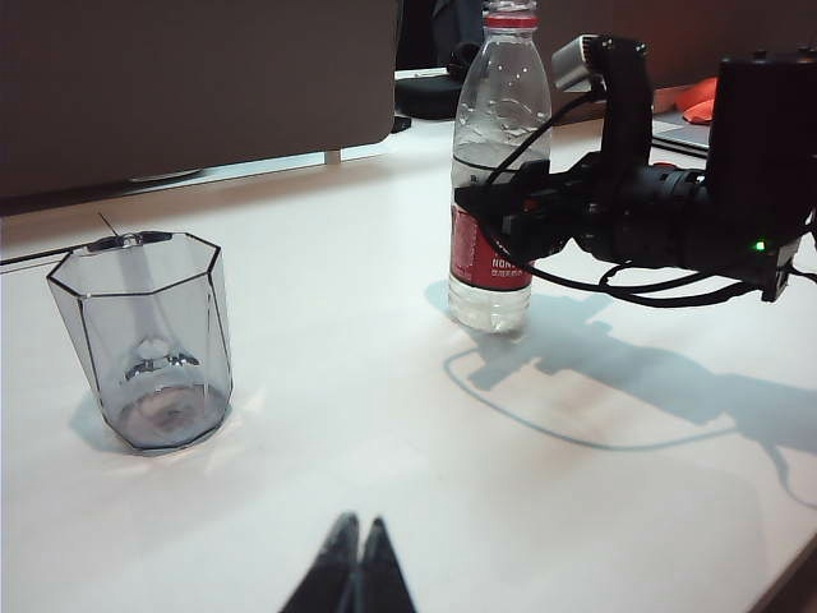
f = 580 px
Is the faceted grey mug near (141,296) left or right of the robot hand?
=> left
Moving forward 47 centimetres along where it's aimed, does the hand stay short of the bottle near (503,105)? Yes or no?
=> no
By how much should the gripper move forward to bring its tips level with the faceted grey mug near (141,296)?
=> around 17.4 centimetres
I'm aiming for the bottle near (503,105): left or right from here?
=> right
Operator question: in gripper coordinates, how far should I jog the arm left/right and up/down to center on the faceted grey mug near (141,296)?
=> 12.2 centimetres left, then 4.8 centimetres down
